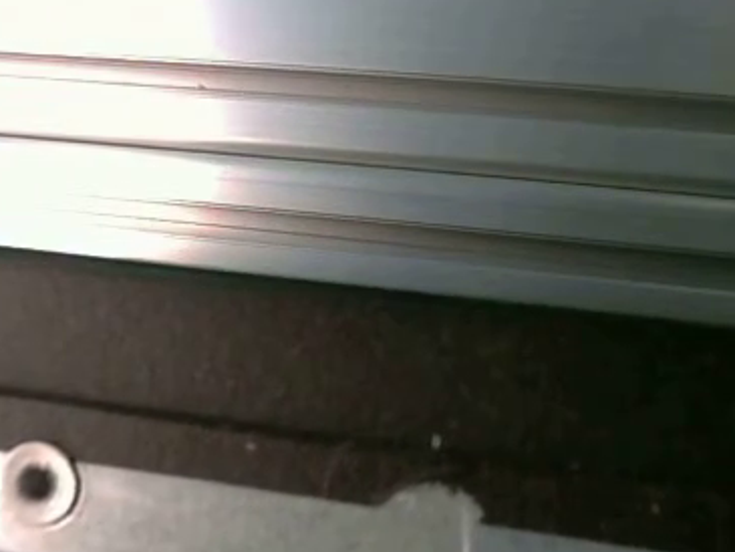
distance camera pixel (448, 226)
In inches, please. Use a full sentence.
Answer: As far as I can tell, pixel (448, 226) is 8.4 inches from the camera.
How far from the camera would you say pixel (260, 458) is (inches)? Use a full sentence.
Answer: The camera sees pixel (260, 458) at a depth of 1.7 inches.
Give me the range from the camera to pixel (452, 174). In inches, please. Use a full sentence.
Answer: Pixel (452, 174) appears at a camera distance of 8.4 inches.
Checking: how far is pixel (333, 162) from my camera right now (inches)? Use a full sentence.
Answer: Looking through the camera, pixel (333, 162) is about 8.7 inches away.
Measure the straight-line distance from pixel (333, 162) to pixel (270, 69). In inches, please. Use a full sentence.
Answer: The straight-line distance between pixel (333, 162) and pixel (270, 69) is 1.2 inches.
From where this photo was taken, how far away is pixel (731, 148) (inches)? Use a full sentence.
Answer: In this image, the depth of pixel (731, 148) is roughly 7.7 inches.
